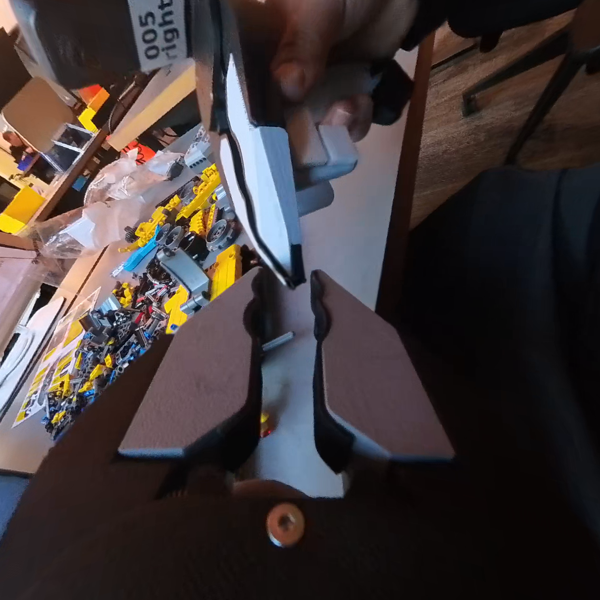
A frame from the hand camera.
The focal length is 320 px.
Of the surface at x=203, y=239 and the surface at x=294, y=324, which is a longer way from the camera? surface at x=203, y=239
Of the surface at x=574, y=396 and the surface at x=218, y=433, which is a longer way from the camera? surface at x=574, y=396
Of the surface at x=89, y=288 and the surface at x=576, y=423, which is a longer way from the camera? surface at x=89, y=288
Estimate depth: the surface at x=570, y=360. (in millimeters) Leave out the unit. 190
Could you work out the distance between the surface at x=218, y=433 and the surface at x=570, y=360, in millimeters? Leave out the unit. 213
Taking depth into account, what's the distance between the surface at x=576, y=423 and the surface at x=574, y=396, in millimeters? Leave out the unit. 15
